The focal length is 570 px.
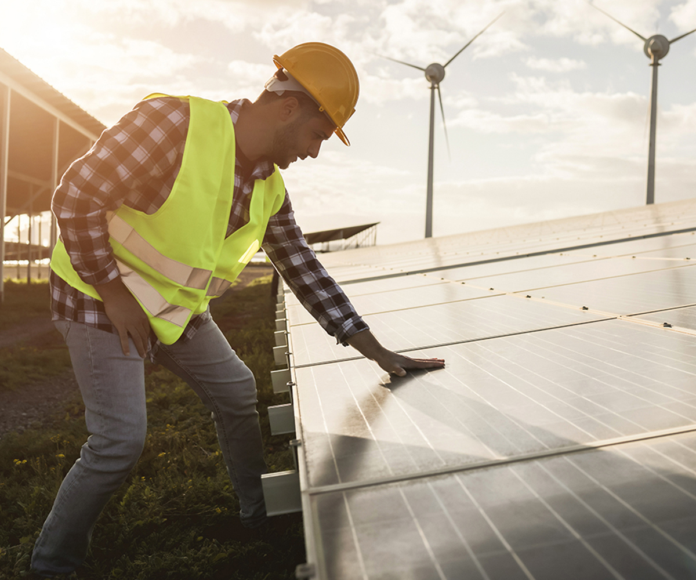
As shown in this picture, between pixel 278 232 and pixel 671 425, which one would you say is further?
pixel 278 232

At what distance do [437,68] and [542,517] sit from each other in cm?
2505

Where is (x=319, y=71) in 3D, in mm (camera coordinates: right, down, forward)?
(-118, -896, 2350)

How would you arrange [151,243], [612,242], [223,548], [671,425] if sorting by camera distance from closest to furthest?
[671,425] < [151,243] < [223,548] < [612,242]

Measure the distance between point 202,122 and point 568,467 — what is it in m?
1.76

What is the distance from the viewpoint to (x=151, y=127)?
2.09m

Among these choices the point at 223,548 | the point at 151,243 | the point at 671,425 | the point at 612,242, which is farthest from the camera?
the point at 612,242

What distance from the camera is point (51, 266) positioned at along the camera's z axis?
7.64 feet

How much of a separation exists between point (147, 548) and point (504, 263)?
4.77 metres

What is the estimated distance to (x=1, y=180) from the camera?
13.6 metres

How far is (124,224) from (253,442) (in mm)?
1303

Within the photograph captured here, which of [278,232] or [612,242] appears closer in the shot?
[278,232]

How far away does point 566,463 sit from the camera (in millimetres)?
1259

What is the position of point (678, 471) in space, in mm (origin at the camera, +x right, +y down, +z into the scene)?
(682, 375, 1180)

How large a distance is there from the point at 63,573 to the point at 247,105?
7.01ft

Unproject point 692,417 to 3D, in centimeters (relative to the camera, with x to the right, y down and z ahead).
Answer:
(86, 32, 144)

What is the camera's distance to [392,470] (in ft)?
4.33

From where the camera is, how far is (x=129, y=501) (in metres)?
3.44

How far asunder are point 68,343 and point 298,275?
42.7 inches

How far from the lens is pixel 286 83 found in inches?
93.5

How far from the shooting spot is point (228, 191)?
7.63 ft

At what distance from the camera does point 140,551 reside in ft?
9.64

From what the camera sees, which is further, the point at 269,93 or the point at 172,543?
the point at 172,543
